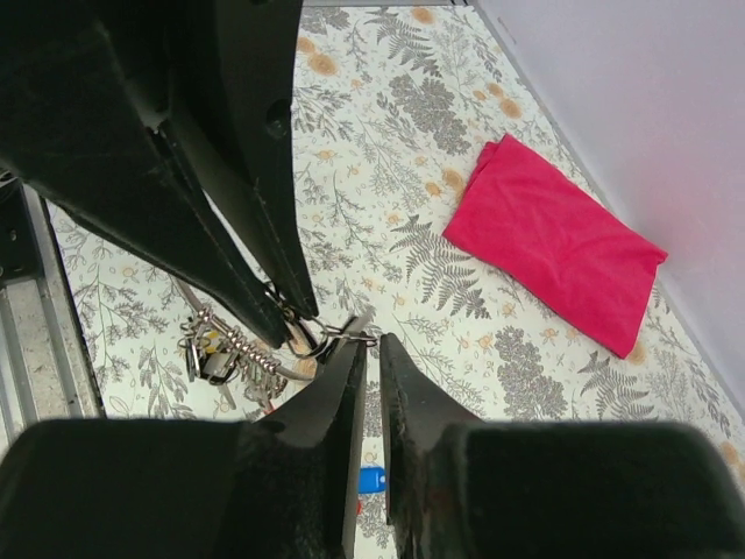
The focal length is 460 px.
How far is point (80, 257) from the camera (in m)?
0.424
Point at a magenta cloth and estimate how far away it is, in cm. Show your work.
Position in the image: (524, 220)
Edge pixels: (471, 182), (646, 302)
Size in the image = √((646 - 471)² + (302 - 182)²) = 212 px
Physical size ≈ 29.1 cm
Depth = focal length · physical size / size in the image = 460 · 29.1 / 212 = 63.1 cm
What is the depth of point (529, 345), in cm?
54.8
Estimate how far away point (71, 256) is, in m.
0.422
